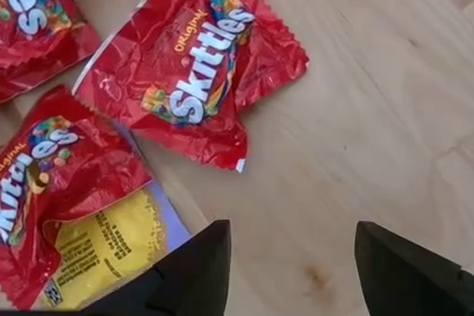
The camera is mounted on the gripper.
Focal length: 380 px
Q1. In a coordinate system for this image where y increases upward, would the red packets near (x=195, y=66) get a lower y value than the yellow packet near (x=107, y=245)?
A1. no

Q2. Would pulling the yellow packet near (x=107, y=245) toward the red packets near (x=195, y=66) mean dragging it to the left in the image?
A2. no

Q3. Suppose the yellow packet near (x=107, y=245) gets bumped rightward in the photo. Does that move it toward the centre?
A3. yes

